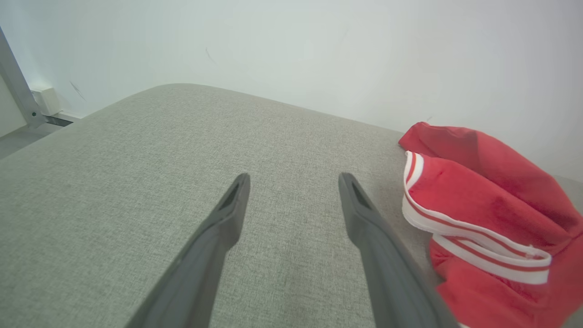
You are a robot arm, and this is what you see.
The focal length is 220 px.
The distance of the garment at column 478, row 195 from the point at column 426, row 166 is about 4.5 centimetres.
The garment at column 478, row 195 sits 17.2 centimetres from the camera.
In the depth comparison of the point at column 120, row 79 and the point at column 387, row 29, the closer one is the point at column 387, row 29.
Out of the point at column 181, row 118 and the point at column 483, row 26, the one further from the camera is the point at column 483, row 26.
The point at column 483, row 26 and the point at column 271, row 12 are 45.2 centimetres apart.
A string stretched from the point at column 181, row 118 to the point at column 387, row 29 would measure 46.2 centimetres.
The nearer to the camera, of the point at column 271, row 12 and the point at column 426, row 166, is the point at column 426, row 166.
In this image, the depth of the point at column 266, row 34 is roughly 50.8 centimetres.
